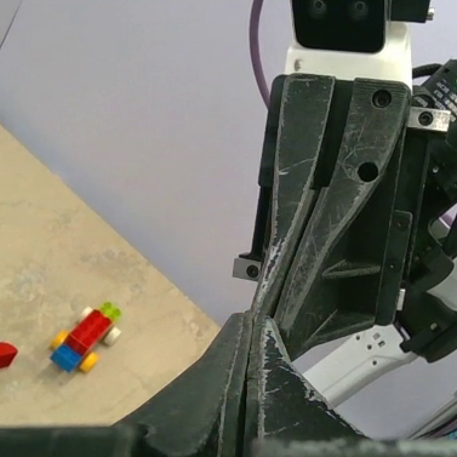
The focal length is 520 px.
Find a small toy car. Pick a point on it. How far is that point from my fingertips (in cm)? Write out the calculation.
Where the fingertips would meet: at (252, 326), depth ~ 14.8 cm
Small toy car: at (96, 330), depth ~ 68.6 cm
Forward = object depth - fingertip depth = 68.6 - 14.8 = 53.8 cm
Right of the fingertips ~ -23.6 cm
Down from the fingertips ~ 9.4 cm
Straight-line distance = sqrt(forward**2 + right**2 + down**2) = sqrt(53.8**2 + (-23.6)**2 + 9.4**2) = 59.5 cm
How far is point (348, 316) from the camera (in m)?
0.216
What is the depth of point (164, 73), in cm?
87.3
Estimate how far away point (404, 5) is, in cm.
22.2
